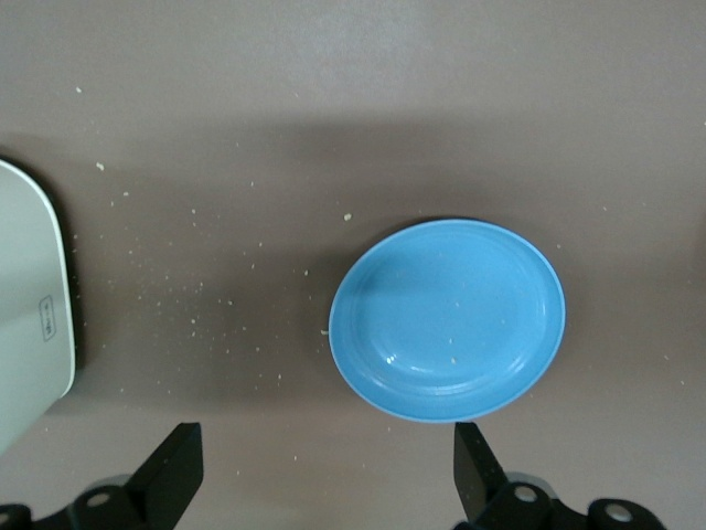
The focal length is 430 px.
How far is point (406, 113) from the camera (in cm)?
31.6
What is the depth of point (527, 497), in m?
0.102
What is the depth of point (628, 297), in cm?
37.7
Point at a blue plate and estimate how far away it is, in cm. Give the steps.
Position in the image: (447, 320)
Edge pixels: (330, 320), (564, 320)
Size in pixels = 564 - 330 = 234 px
Actual size ≈ 19.8 cm
Distance = focal length × actual size / size in pixels = 430 × 19.8 / 234 = 36.4 cm
